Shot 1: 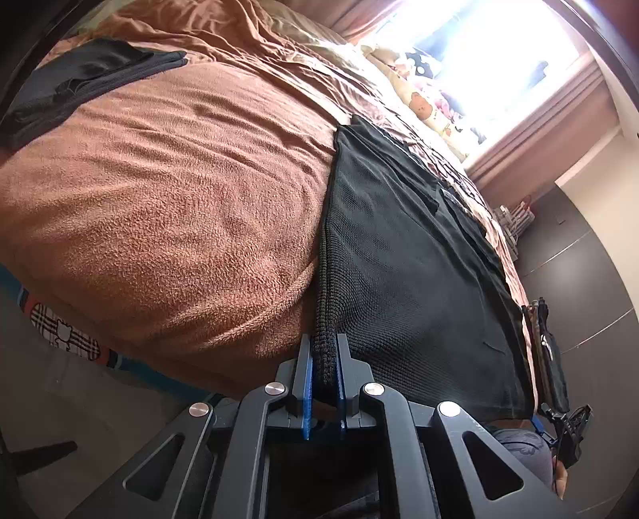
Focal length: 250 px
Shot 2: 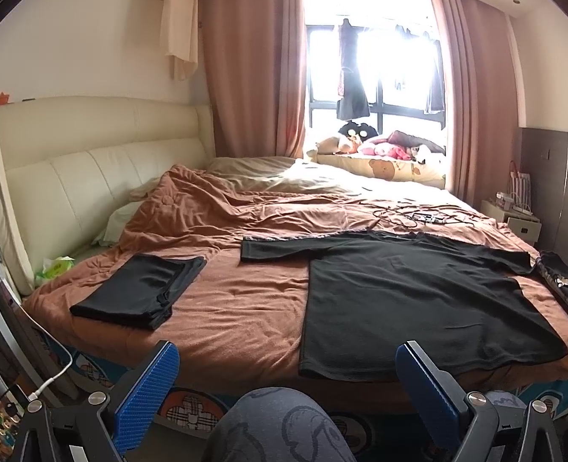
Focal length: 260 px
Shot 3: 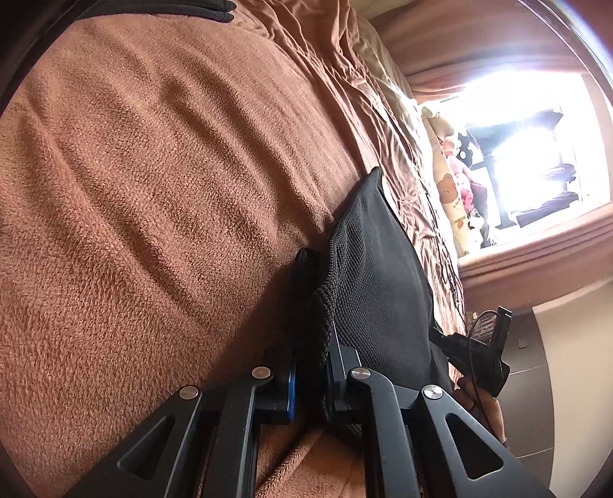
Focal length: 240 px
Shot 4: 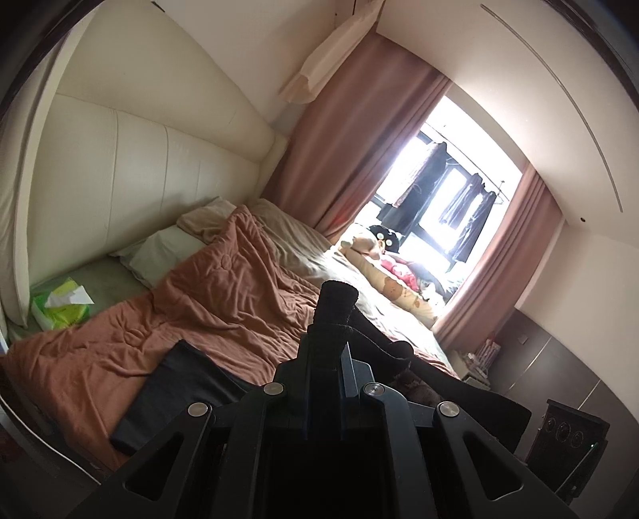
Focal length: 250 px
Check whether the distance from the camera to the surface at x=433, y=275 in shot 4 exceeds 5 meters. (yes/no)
No
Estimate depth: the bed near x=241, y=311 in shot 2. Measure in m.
0.455 meters
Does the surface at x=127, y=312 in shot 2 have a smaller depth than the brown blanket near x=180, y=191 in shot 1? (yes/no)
No
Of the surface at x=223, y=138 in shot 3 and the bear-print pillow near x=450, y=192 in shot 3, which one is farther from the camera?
The bear-print pillow near x=450, y=192 in shot 3
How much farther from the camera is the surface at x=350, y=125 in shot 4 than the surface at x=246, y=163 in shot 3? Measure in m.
1.384 meters
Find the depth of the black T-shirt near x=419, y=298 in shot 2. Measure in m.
0.465 meters
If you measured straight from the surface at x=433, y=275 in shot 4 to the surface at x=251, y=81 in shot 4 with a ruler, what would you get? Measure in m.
2.139 meters
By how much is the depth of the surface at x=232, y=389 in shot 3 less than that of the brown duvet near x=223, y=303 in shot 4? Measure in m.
0.577 meters
